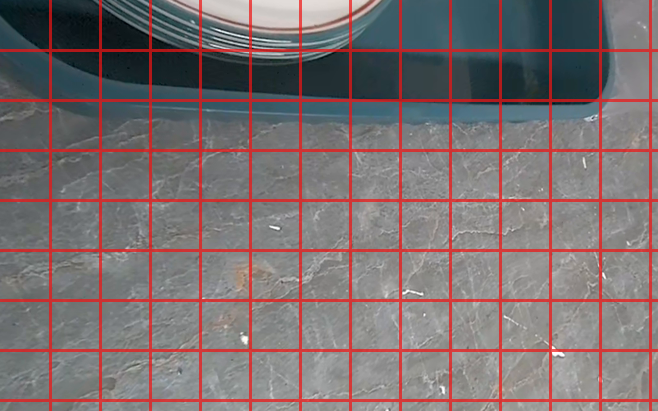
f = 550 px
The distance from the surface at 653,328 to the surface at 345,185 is 32.1 cm.
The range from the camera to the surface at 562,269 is 39.3 cm.
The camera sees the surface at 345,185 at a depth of 31.7 cm.
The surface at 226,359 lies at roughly 27.4 cm from the camera.
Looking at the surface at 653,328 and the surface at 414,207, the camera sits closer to the surface at 414,207.
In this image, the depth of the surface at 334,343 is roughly 30.0 cm.
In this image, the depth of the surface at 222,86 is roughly 28.8 cm.
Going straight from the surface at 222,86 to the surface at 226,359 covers 12.3 cm.
